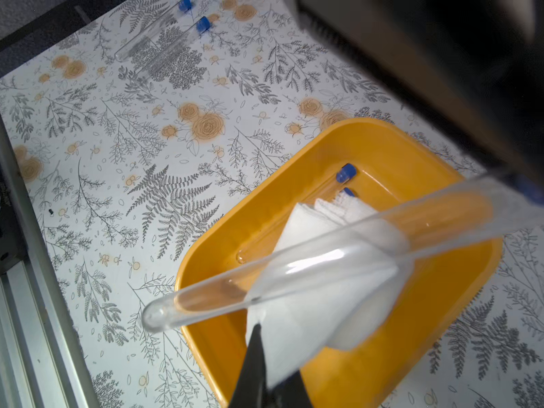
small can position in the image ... Small can not found
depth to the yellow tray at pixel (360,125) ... 22.3 cm
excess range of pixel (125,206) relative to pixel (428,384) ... 8.4 cm
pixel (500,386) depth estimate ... 19.6 cm
